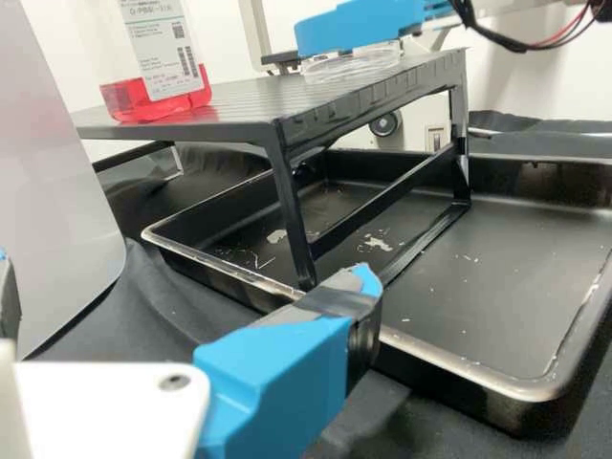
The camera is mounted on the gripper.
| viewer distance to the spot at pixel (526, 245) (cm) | 36 |
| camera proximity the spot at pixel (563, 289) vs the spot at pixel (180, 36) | spot at pixel (563, 289) |
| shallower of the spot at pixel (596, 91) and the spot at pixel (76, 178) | spot at pixel (76, 178) |
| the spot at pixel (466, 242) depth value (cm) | 38 |
